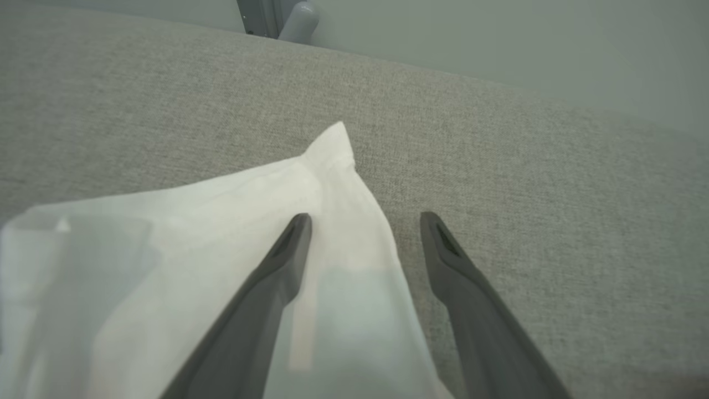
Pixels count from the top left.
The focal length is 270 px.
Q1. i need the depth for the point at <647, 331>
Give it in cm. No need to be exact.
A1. 10 cm or so.

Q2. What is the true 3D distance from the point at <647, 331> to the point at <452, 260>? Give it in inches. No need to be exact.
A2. approx 4 in

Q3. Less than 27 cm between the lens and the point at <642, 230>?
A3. Yes.

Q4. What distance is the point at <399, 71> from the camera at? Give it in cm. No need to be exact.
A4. I'd say 15 cm.

